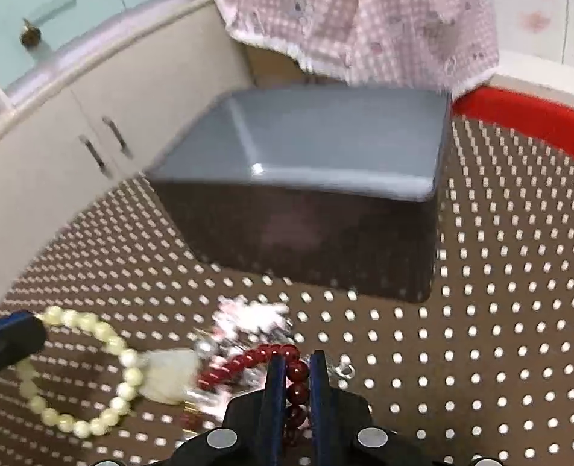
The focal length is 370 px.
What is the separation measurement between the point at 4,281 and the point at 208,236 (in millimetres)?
724

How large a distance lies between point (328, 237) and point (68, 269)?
0.22 meters

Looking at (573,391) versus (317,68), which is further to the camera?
(317,68)

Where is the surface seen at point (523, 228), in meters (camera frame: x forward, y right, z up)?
(0.184, 0.136, 0.006)

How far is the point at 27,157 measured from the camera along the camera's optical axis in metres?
0.63

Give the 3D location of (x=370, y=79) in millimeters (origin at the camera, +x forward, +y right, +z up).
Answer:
(714, 169, 322)

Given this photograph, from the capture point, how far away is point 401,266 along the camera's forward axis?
156mm

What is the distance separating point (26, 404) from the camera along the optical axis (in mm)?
182

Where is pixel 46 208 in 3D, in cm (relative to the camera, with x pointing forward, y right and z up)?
(69.1, -52.2, 6.7)

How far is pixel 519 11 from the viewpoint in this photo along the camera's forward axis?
0.98m

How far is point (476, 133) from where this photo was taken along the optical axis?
25.5cm

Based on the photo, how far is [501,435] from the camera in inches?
4.57

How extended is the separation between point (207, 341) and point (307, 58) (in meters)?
0.75

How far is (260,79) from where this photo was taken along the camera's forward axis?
104.5 cm

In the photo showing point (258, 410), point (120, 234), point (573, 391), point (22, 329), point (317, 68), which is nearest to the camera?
point (258, 410)

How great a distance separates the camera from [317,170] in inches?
10.11

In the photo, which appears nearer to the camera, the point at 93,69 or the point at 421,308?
the point at 421,308

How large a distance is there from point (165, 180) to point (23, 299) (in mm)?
198

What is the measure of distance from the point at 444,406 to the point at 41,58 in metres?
0.95

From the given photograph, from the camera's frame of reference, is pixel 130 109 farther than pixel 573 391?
Yes

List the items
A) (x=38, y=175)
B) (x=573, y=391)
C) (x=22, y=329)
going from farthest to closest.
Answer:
(x=38, y=175), (x=22, y=329), (x=573, y=391)

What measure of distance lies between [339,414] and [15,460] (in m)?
0.22

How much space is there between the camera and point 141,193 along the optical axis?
1.012ft
